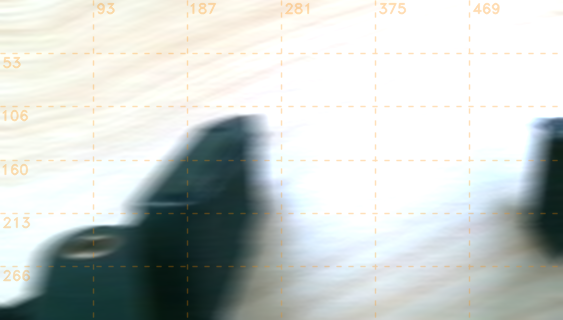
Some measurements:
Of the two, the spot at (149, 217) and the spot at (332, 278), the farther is the spot at (332, 278).
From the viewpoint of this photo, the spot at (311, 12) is 134 millimetres away.
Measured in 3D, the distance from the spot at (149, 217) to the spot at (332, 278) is 46 millimetres.
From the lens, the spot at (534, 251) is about 98 millimetres away.
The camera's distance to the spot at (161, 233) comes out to 69 millimetres.
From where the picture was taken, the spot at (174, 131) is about 122 millimetres away.
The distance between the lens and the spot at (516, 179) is 105 millimetres.
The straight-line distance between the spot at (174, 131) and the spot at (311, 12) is 49 millimetres.
